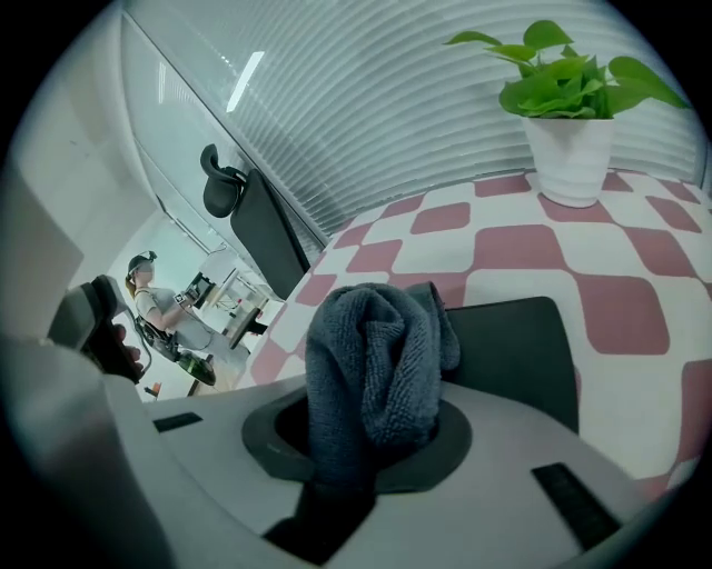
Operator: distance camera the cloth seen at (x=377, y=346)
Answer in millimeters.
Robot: 67 millimeters.
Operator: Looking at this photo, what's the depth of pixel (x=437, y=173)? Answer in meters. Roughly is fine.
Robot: 0.28 meters.
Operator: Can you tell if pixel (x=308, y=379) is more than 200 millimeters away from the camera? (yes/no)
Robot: No.
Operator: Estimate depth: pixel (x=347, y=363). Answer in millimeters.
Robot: 63 millimeters.
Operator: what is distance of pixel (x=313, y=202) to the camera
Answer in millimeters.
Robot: 518 millimeters.
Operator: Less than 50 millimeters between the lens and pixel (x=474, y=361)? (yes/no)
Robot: No.
